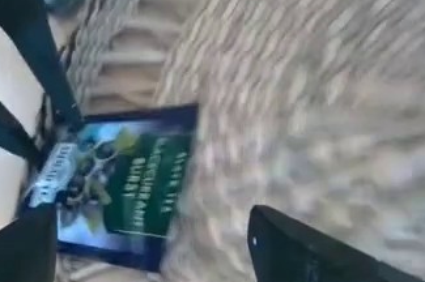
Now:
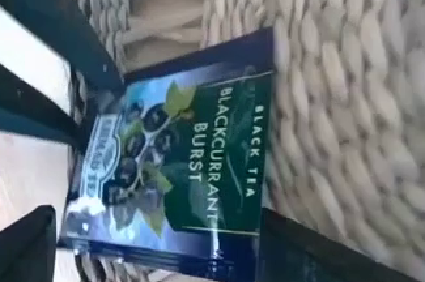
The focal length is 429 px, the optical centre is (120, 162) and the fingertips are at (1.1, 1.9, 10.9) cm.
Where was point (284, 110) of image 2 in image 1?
[196, 164]
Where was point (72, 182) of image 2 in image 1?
[25, 190]
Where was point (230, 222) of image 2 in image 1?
[149, 228]
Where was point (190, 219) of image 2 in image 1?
[121, 225]
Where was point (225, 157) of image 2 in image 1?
[154, 183]
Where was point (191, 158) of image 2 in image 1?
[128, 181]
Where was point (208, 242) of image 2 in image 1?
[131, 242]
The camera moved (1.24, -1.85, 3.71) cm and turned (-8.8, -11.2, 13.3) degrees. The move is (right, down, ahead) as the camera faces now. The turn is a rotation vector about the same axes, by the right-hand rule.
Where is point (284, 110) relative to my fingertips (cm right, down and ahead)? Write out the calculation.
In image 1: (196, 164)
Lens distortion: small
Corrected for the turn = (196, 164) rotated by (8.8, 11.2, -13.3) degrees = (278, 67)
Disparity in y = 67 - 110 = -43 px
Pixels from centre = 67 - 162 = -95 px
Depth = (focal length * move down - pixels from centre * move ahead) / disparity = (429 * (-1.85) - (-95) * 3.71) / (-43) = (-793.65 - (-352.45)) / (-43) = -441.2 / (-43) = 10.3 cm
Right of the camera = (x - centre x) * depth / focal length = (284 - 120) * 10.3 / 429 = 3.9 cm
Down from the camera = (y - centre y) * depth / focal length = (110 - 162) * 10.3 / 429 = -1.2 cm
From the fingertips = (right, down, depth) - fingertips = (3.9, -1.2, 10.3) - (1.1, 1.9, 10.9) = (2.8, -3.1, -0.6) cm
Between the fingers? no
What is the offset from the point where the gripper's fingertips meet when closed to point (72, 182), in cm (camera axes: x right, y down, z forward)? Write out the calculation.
In image 1: (25, 190)
Lens distortion: small
Corrected for the turn = (25, 190) rotated by (8.8, 11.2, -13.3) degrees = (111, 136)
Disparity in y = 136 - 182 = -46 px
Pixels from centre = 136 - 162 = -26 px
Depth = (focal length * move down - pixels from centre * move ahead) / disparity = (429 * (-1.85) - (-26) * 3.71) / (-46) = (-793.65 - (-96.46)) / (-46) = -697.19 / (-46) = 15.2 cm
Right of the camera = (x - centre x) * depth / focal length = (72 - 120) * 15.2 / 429 = -1.7 cm
Down from the camera = (y - centre y) * depth / focal length = (182 - 162) * 15.2 / 429 = 0.7 cm
From the fingertips = (right, down, depth) - fingertips = (-1.7, 0.7, 15.2) - (1.1, 1.9, 10.9) = (-2.8, -1.2, 4.3) cm
Between the fingers? no
